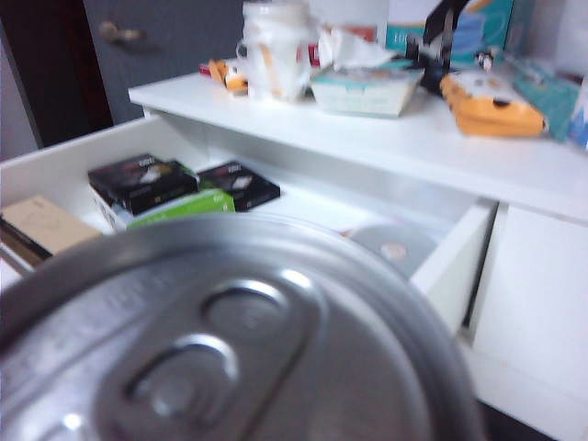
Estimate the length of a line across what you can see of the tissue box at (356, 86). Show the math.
Actual size ≈ 13.1 cm
Edges: (311, 83), (413, 91)
Apparent size = √((413 - 311)² + (91 - 83)²) = 102 px
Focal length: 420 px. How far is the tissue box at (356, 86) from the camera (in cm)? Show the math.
Distance = focal length × actual size / apparent size = 420 × 13.1 / 102 = 53.9 cm
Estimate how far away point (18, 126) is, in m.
1.717
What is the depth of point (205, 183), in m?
0.624
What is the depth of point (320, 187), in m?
0.667
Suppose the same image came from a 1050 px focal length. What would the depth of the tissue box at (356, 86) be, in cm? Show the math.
Distance = focal length × actual size / apparent size = 1050 × 13.1 / 102 = 134.9 cm
